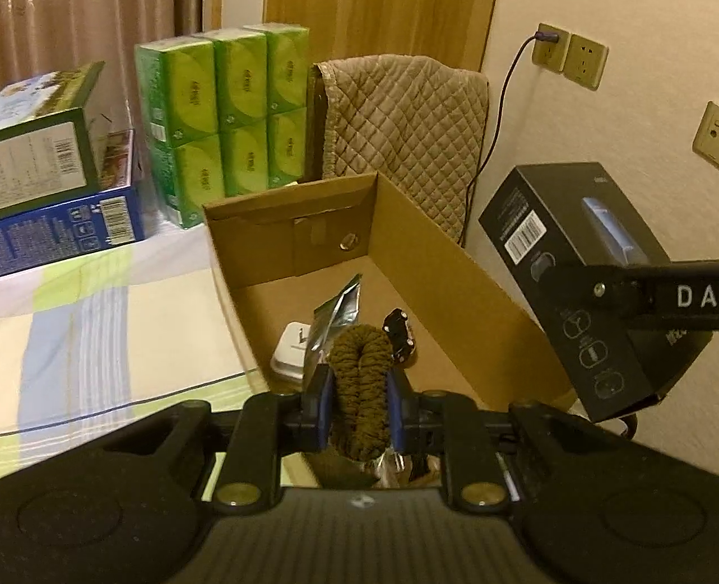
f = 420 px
how far away is pixel (191, 164) from the camera in this shot
I need it in centimetres.
Answer: Estimated at 52.3 centimetres.
From the camera's point of view, is pixel (380, 24) more than 100 centimetres away? Answer yes or no.
Answer: no
What distance is pixel (694, 418) from the camera at? I need it in centimetres.
Answer: I'd estimate 56.9 centimetres.
Say the depth of pixel (252, 467). I need it in centimetres.
Answer: 7.0 centimetres or so.
